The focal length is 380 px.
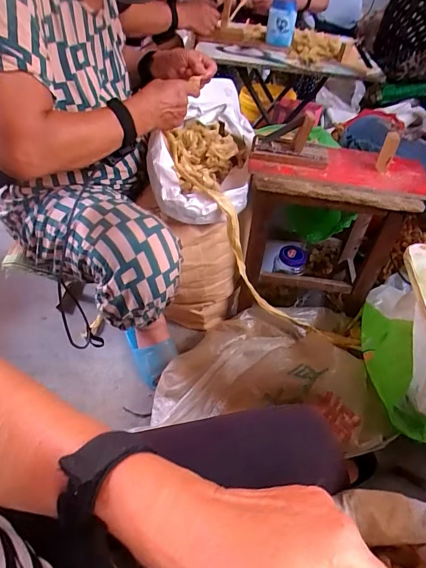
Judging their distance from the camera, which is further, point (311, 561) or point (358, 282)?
point (358, 282)

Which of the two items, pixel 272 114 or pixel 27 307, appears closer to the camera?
pixel 27 307

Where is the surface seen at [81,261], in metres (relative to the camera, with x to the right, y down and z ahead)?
(-0.211, -0.036, 0.615)

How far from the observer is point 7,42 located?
0.47 metres

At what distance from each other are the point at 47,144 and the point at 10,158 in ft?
0.18

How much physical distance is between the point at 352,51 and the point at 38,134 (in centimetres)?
93.8

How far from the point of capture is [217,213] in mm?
734

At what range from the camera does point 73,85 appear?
662 mm

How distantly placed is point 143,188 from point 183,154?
11.9cm

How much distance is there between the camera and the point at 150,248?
55.5cm

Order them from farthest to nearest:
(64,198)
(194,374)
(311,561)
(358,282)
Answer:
(358,282)
(194,374)
(64,198)
(311,561)

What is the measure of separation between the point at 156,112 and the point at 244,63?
0.56 metres

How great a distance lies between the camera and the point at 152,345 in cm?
89.0

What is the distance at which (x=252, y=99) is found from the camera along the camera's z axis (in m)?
1.55

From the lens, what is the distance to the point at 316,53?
1.14m

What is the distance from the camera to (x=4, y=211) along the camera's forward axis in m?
0.74

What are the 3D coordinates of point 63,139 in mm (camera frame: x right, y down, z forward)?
(-214, -206, 550)

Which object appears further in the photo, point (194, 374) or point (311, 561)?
point (194, 374)

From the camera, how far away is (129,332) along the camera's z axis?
89.9cm

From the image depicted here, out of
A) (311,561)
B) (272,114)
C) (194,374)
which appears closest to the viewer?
(311,561)

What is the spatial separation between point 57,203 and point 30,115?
17.0 cm

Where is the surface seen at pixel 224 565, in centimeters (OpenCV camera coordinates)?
(0.5, 12.0, 16.3)

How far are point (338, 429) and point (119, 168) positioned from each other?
62.6cm
